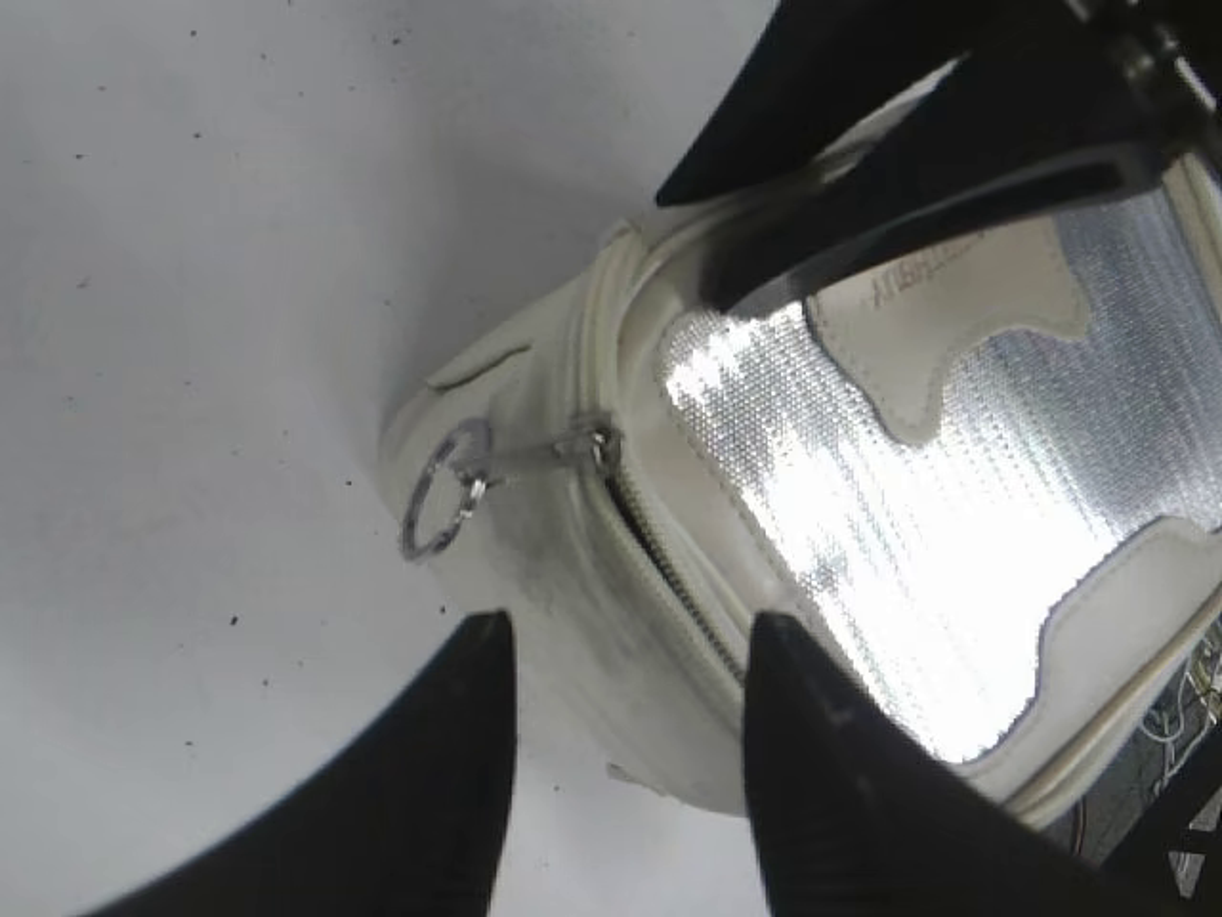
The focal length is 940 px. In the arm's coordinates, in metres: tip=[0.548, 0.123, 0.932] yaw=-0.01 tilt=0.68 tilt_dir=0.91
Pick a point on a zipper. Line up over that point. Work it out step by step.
Zipper: pixel (659, 554)
Spot straight below the gripper: (356, 628)
Gap right in the picture ≈ 0.023 m
Gap up in the picture ≈ 0.019 m
Picture right, in the arm's axes = (cos(yaw), sin(yaw)) = (cos(-0.01), sin(-0.01)) = (1.000, -0.010)
Picture up, in the arm's axes = (-sin(yaw), cos(yaw)) = (0.010, 1.000)
Move = gap right * picture right + gap up * picture up = 0.023 * (1.000, -0.010) + 0.019 * (0.010, 1.000) = (0.023, 0.019) m
Target = tip + move = (0.548, 0.123) + (0.023, 0.019) = (0.571, 0.142) m
Length of the move = sqrt(0.023^2 + 0.019^2) = 0.030 m
Lined up before moving (within 0.02 m)? 0.030 >= 0.02, so no
